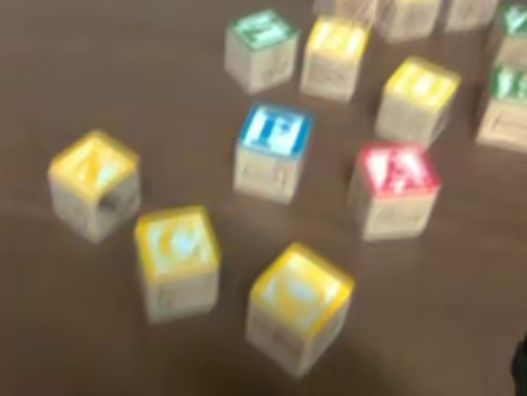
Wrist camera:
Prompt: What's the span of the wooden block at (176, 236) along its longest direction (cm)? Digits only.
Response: 4.4

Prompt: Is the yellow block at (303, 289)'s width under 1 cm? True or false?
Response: False

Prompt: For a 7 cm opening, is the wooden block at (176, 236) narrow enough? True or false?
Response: True

